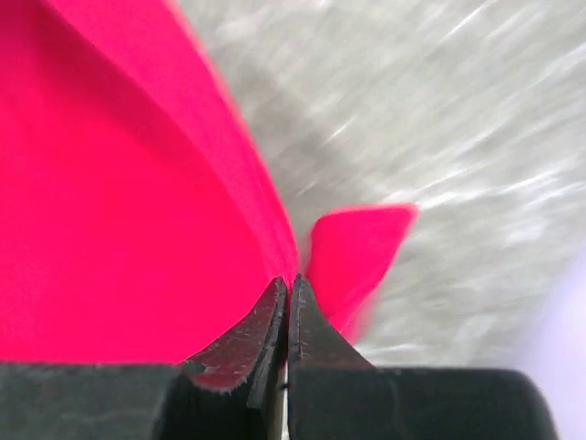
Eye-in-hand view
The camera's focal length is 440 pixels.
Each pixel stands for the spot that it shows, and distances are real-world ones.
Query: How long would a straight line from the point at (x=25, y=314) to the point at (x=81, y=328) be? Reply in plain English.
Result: The vector from the point at (x=25, y=314) to the point at (x=81, y=328) has a length of 0.043 m.
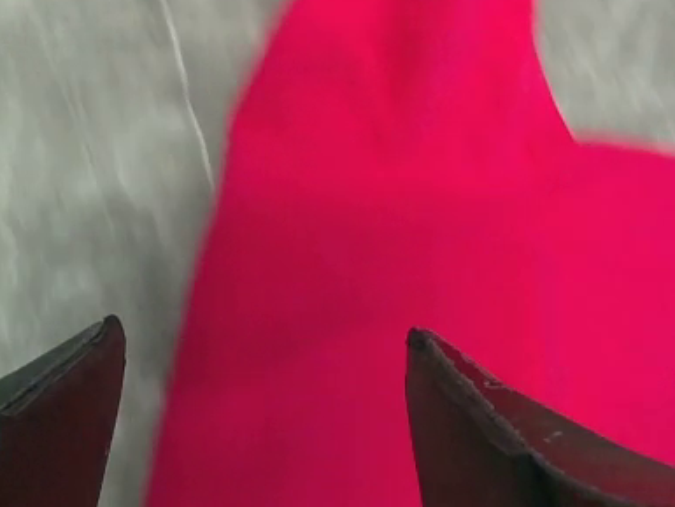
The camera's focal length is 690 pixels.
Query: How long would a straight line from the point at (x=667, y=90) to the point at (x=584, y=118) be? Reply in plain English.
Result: The vector from the point at (x=667, y=90) to the point at (x=584, y=118) has a length of 0.054 m.
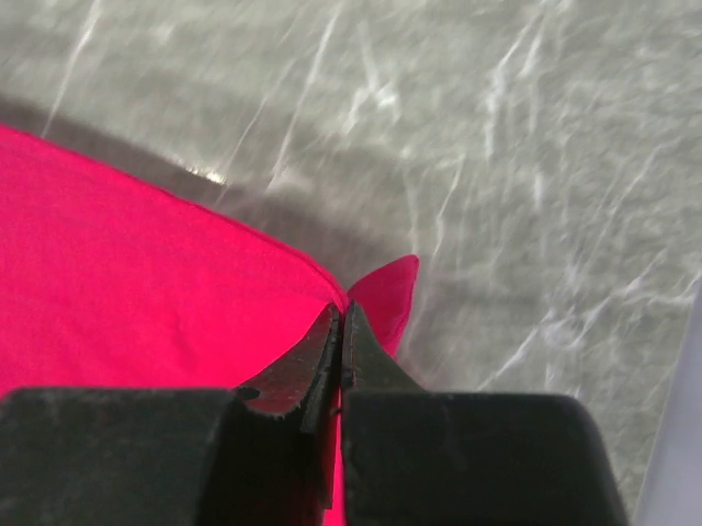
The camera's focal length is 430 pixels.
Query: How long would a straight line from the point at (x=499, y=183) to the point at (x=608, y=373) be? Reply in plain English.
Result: The vector from the point at (x=499, y=183) to the point at (x=608, y=373) has a length of 0.134 m.
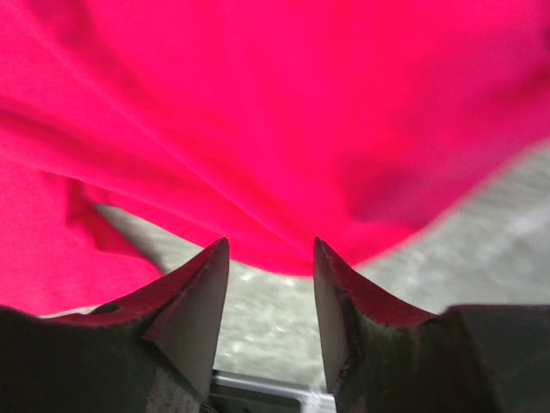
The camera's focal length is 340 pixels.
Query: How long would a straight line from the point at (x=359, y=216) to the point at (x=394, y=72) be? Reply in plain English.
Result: The vector from the point at (x=359, y=216) to the point at (x=394, y=72) has a length of 0.085 m.
